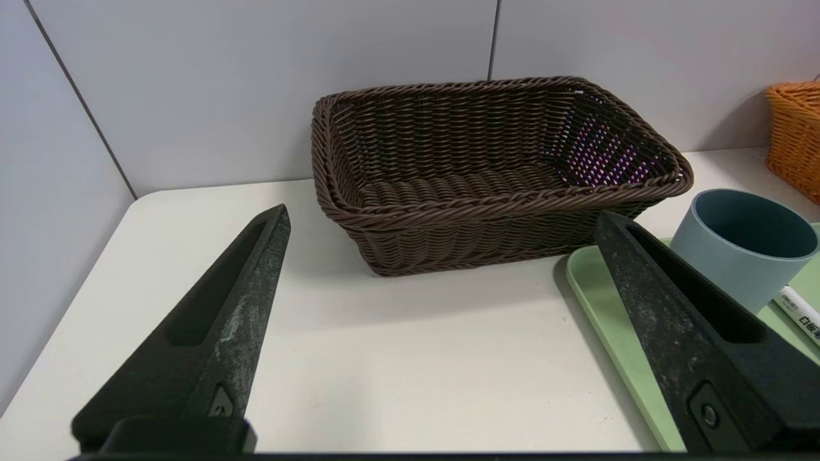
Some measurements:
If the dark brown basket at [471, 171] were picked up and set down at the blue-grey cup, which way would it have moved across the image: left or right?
right

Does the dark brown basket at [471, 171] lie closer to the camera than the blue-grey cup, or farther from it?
farther

